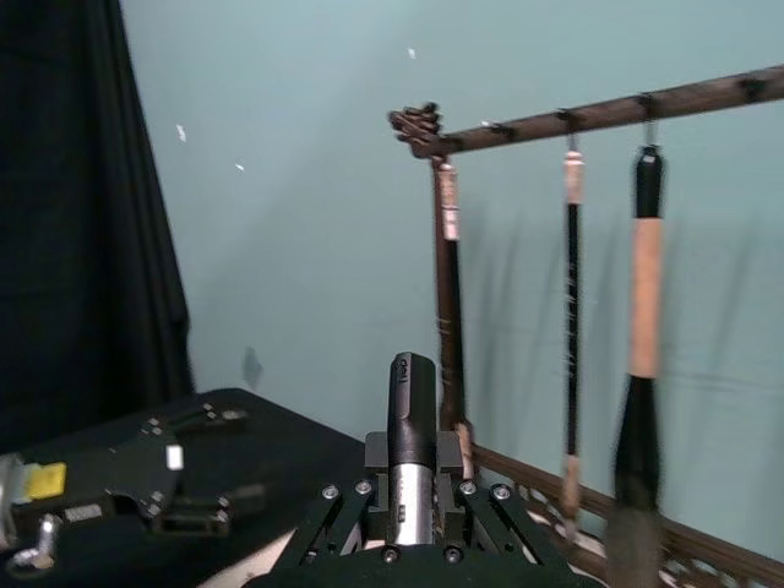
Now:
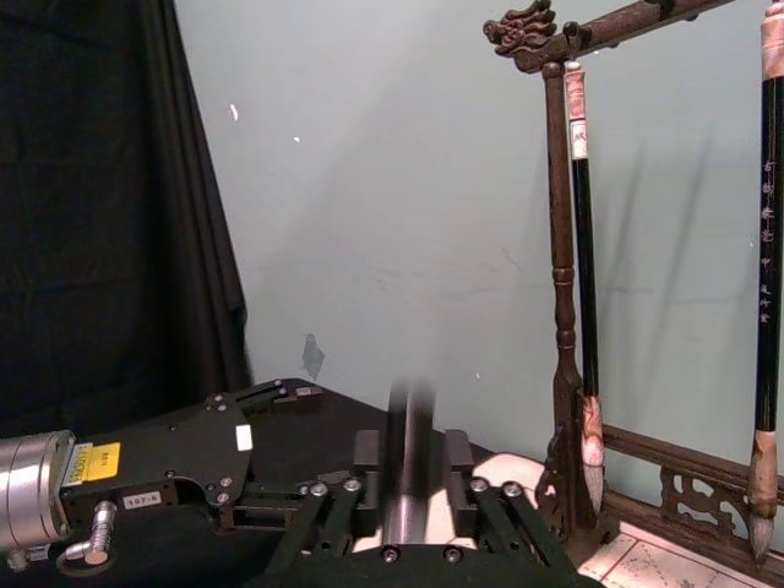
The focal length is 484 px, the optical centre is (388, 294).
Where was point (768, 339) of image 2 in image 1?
[572, 390]
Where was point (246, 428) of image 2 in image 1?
[177, 449]
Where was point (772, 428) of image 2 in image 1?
[573, 453]
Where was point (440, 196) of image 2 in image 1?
[365, 235]
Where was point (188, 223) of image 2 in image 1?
[132, 236]
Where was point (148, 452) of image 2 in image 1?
[90, 471]
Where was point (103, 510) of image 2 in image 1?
[48, 521]
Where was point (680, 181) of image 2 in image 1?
[546, 247]
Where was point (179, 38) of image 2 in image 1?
[128, 54]
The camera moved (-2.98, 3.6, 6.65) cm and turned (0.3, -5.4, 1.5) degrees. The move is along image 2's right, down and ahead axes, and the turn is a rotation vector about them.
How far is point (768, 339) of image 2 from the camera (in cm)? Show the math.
In image 1: (572, 390)
Lens distortion: small
Corrected for the turn = (572, 390) rotated by (-0.3, 5.4, -1.5) degrees = (629, 391)
Shift in x = 629 - 768 = -139 px
Pixels from centre = 629 - 388 = 241 px
Depth = (focal length * move right - pixels from centre * move ahead) / shift = (484 * (-2.98) - 241 * 6.65) / (-139) = (-1442.32 - 1602.65) / (-139) = -3044.97 / (-139) = 21.9 cm
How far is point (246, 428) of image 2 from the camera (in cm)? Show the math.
In image 1: (177, 449)
Lens distortion: small
Corrected for the turn = (177, 449) rotated by (-0.3, 5.4, -1.5) degrees = (233, 451)
Shift in y = 451 - 428 = 23 px
Pixels from centre = 451 - 294 = 157 px
Depth = (focal length * move down - pixels from centre * move ahead) / shift = (484 * 3.6 - 157 * 6.65) / 23 = (1742.4 - 1044.05) / 23 = 698.35 / 23 = 30.4 cm
